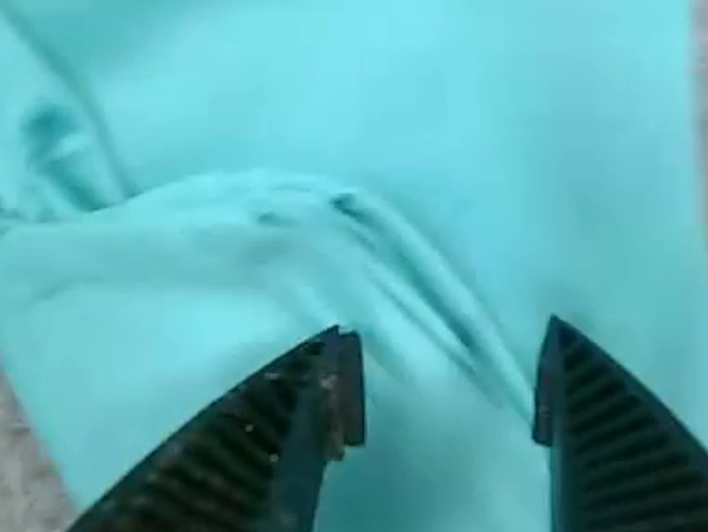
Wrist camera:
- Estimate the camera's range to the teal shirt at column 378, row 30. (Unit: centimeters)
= 13.1
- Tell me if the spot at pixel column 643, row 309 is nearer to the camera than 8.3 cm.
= No.
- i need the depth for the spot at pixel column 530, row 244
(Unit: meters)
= 0.144
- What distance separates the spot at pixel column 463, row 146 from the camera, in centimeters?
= 13.8
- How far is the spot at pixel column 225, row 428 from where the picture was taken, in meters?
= 0.109
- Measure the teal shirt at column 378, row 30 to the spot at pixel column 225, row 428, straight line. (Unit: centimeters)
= 6.4
